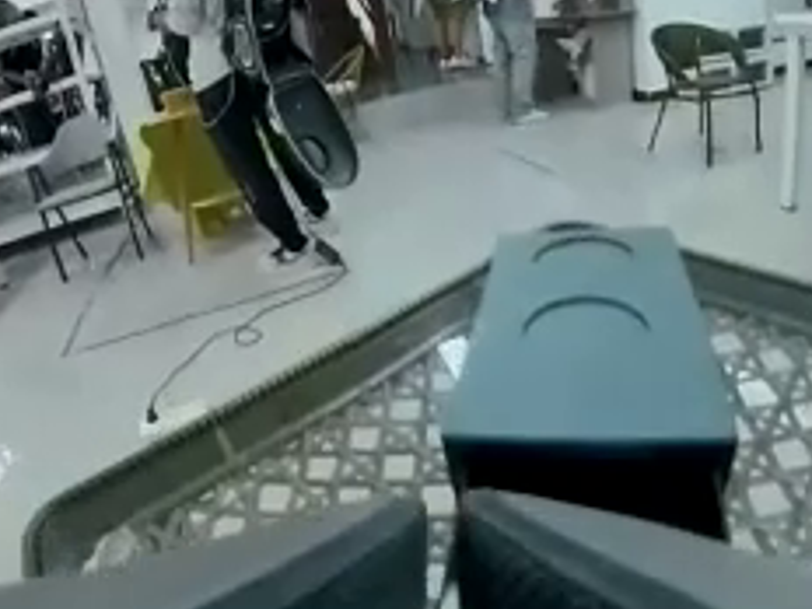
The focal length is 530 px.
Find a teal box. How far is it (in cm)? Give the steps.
Pixel: (589, 341)
Opposite edges: (465, 342), (731, 391)
Size in pixels = √((731 − 465)² + (391 − 342)²) = 270 px
True size ≈ 15.5 cm
Depth = focal length × true size / size in pixels = 530 × 15.5 / 270 = 30.4 cm
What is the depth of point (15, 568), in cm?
98.8
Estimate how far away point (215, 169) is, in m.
2.485
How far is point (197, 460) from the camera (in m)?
0.373
